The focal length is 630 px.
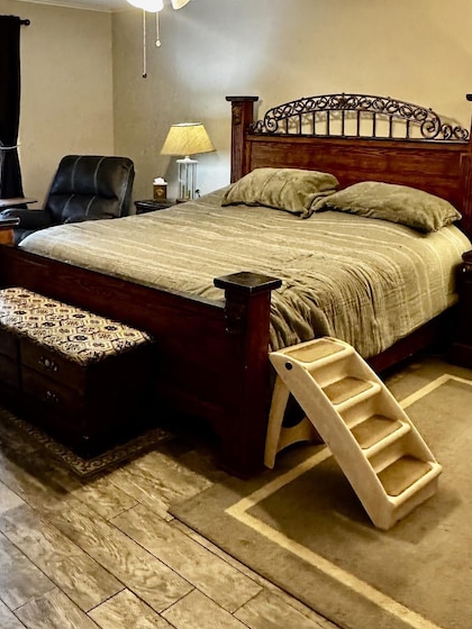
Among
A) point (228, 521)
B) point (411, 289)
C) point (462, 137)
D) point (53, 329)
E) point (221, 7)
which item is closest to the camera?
point (228, 521)

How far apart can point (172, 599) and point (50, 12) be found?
210 inches

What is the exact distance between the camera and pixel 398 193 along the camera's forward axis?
397cm

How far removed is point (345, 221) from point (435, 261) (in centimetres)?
61

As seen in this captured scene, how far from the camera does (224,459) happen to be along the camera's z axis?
268 centimetres

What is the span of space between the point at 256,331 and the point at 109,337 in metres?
0.72

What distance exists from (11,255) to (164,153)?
2080 mm

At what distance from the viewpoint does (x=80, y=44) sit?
5878 mm

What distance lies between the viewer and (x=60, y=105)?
5.87 metres

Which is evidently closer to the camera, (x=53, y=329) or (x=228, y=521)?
(x=228, y=521)

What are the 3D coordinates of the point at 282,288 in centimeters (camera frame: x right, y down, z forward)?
(20, -12, 275)

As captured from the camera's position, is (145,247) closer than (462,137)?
Yes

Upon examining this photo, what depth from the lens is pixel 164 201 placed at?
18.0ft

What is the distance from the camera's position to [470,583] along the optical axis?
214 centimetres

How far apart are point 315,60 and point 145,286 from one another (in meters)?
2.73

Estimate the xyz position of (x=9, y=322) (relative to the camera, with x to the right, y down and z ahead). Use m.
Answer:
(-1.07, 0.04, 2.93)

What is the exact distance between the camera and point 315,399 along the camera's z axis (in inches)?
95.0

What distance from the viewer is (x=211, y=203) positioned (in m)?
4.72

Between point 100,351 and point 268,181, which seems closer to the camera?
point 100,351

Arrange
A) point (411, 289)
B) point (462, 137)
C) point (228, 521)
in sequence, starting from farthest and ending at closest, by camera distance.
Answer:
point (462, 137), point (411, 289), point (228, 521)

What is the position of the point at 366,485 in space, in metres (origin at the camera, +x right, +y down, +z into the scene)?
(0.47, 0.61, 2.36)

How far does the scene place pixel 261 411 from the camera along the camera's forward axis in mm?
2578

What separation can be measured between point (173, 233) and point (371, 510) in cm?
203
